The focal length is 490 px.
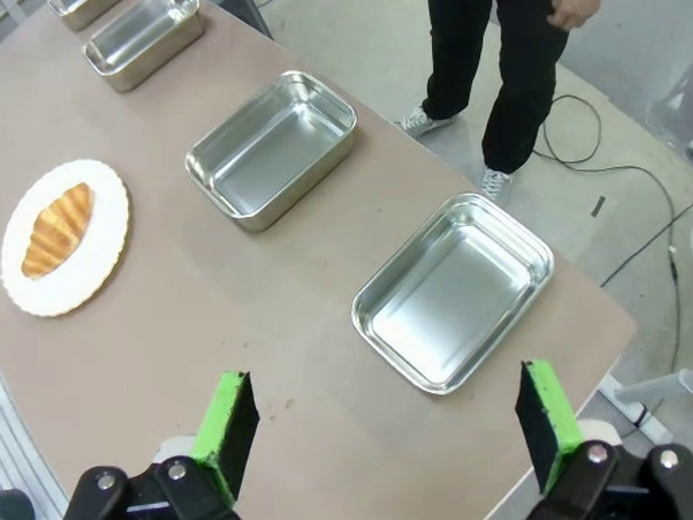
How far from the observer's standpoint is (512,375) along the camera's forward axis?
461mm

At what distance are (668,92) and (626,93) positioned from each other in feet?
0.70

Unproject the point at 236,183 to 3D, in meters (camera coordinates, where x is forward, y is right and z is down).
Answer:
(0.577, -0.135, -0.092)

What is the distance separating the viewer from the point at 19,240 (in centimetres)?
57.9

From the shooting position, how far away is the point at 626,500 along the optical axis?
0.08m

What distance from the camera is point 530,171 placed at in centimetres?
153.8

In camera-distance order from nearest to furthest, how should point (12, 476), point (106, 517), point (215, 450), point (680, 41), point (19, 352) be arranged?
point (106, 517), point (215, 450), point (19, 352), point (12, 476), point (680, 41)

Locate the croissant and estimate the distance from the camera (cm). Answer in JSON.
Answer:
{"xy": [54, 228], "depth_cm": 53.8}

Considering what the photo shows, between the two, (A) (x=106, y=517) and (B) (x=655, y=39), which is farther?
(B) (x=655, y=39)

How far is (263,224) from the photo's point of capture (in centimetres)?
53.3

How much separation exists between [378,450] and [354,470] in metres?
0.03

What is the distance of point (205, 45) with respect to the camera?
675 mm

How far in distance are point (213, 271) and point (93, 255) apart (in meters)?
0.17

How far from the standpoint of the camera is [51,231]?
53.8 centimetres

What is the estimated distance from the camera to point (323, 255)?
531 mm

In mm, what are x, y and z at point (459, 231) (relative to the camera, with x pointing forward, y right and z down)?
(510, 121, -31)

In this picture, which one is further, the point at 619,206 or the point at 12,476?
the point at 619,206

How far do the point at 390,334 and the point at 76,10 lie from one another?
2.557ft
